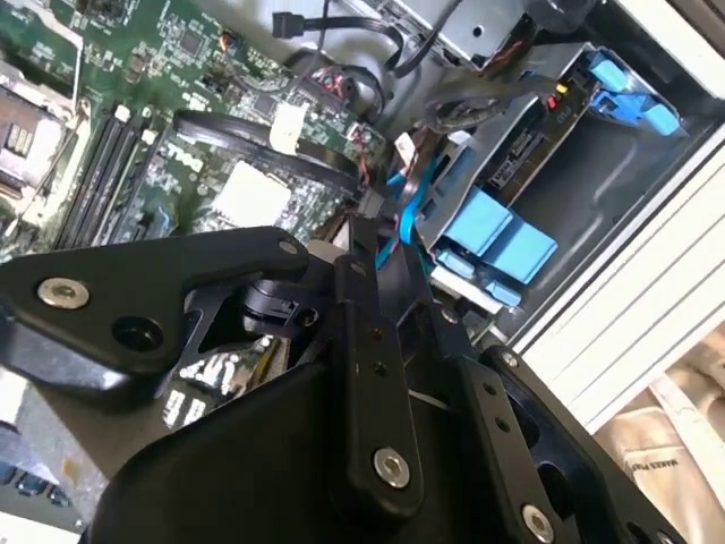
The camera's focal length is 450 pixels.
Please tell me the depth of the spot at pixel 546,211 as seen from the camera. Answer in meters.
0.269 m
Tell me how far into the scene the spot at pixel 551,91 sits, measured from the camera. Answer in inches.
7.4 in
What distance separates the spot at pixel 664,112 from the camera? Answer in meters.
0.189 m
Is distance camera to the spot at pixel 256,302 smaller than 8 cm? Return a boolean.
False
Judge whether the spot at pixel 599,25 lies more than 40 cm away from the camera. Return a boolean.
False
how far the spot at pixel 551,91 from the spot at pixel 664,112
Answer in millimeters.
50 mm
